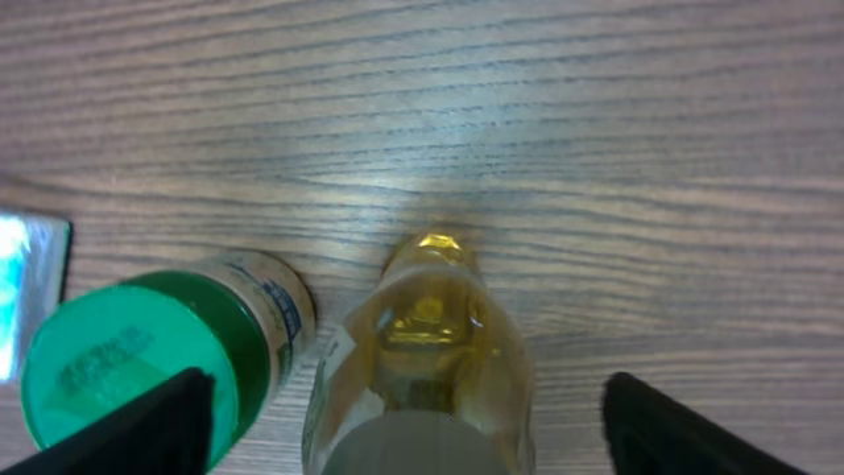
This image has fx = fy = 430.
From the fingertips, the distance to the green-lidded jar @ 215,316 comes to 7.0 cm.
